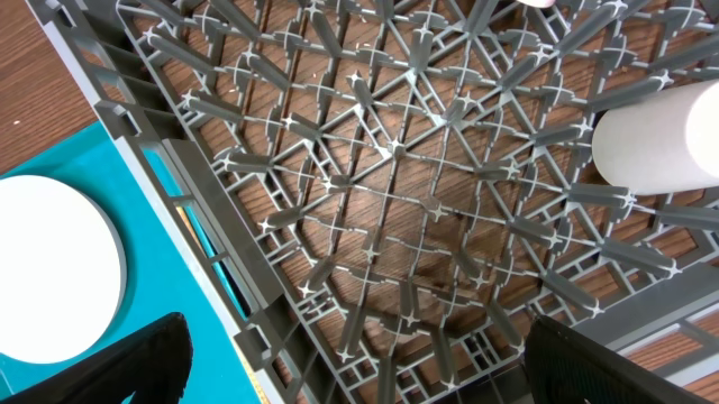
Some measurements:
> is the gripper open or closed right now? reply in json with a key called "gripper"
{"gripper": "open"}
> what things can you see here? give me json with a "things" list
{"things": ["grey rack with prongs", "white cylindrical object", "round white object", "flat teal surface", "brown wood-grain surface", "black gripper fingers"]}
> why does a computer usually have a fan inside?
it blows air over the hot parts so they don't overheat.
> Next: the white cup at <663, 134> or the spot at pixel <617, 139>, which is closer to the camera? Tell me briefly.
The white cup at <663, 134>, by the look of it.
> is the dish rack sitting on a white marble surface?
no, it's brown wood grain
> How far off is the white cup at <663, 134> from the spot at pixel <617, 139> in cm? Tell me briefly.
About 4.0 cm, straight-line.
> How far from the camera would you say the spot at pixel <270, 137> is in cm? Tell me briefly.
Estimated at 32.4 cm.
